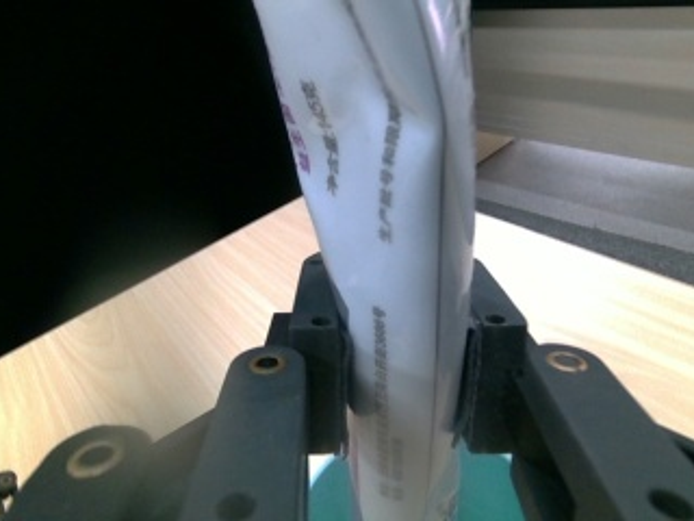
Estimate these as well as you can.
the point at <465, 424> distance from viewpoint - 84 mm
farther from camera (the point at <669, 324> vs the point at <636, 157>) - the point at <636, 157>
the point at <437, 435> z-depth - 81 mm
farther from camera (the point at <278, 396> vs the point at <690, 318>) - the point at <690, 318>
the point at <536, 474> distance to camera - 68 mm
